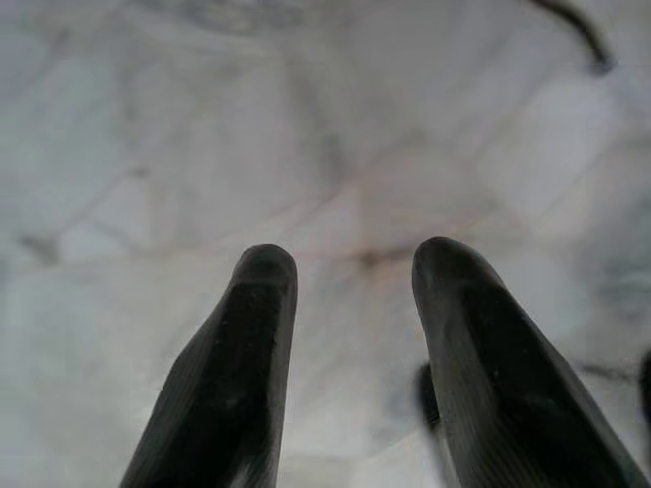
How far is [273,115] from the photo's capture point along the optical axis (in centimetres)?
80.1

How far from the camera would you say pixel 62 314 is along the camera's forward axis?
0.778 meters

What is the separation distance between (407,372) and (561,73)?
0.629m

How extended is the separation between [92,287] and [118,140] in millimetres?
292

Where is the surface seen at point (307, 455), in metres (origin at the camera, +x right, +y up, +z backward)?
(-0.029, -0.313, -0.605)

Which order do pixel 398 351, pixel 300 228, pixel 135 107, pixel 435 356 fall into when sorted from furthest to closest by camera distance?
1. pixel 135 107
2. pixel 300 228
3. pixel 398 351
4. pixel 435 356

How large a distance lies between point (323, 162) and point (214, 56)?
32.1 cm

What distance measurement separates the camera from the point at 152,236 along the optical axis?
0.779m

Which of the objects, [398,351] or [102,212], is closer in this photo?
[398,351]

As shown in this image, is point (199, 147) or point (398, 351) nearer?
point (398, 351)

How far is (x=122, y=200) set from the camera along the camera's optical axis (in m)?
0.799

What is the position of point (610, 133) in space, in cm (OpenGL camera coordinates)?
(51.9, 20.0, -75.2)

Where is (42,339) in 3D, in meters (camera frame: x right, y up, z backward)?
(-0.537, -0.181, -0.775)

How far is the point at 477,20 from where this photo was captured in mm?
811

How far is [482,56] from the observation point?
79.8 cm

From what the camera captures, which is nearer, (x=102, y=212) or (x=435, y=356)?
(x=435, y=356)

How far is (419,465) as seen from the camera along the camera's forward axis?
0.576 m

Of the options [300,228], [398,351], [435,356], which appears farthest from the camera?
[300,228]

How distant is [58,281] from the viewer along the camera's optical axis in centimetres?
79.1

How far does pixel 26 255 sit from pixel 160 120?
37.3 cm

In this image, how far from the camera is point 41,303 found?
789 millimetres

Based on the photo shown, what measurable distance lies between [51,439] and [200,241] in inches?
17.29

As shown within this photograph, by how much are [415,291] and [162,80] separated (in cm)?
88.1
